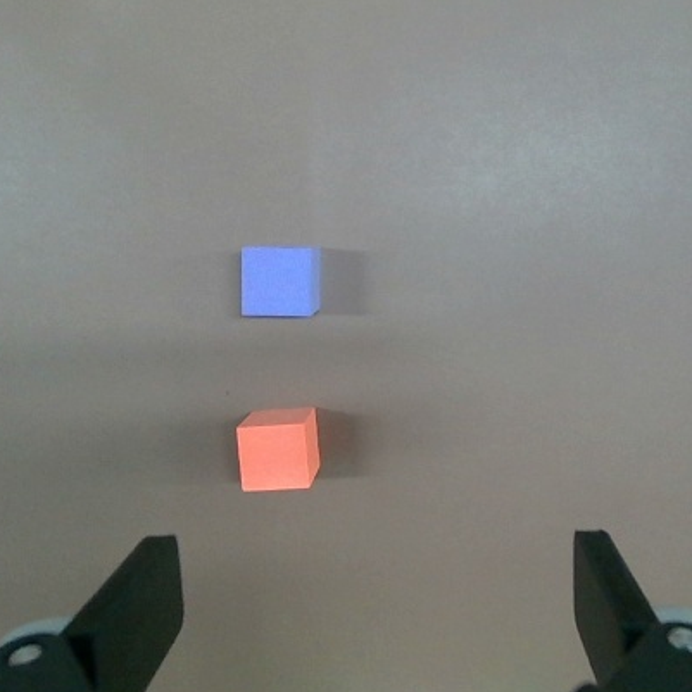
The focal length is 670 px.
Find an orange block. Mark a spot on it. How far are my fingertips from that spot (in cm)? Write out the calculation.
Where the fingertips would meet: pixel (378, 544), depth ~ 16.4 cm
Orange block: pixel (278, 449), depth ~ 60.0 cm
Forward = object depth - fingertip depth = 60.0 - 16.4 = 43.6 cm
Right of the fingertips ~ -11.8 cm
Down from the fingertips ~ 7.3 cm
Total distance = sqrt(forward**2 + right**2 + down**2) = sqrt(43.6**2 + (-11.8)**2 + 7.3**2) = 45.8 cm
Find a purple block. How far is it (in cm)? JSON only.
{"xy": [282, 280], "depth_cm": 58.7}
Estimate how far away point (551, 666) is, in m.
0.69
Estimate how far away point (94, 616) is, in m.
0.11
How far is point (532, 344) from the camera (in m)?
0.65
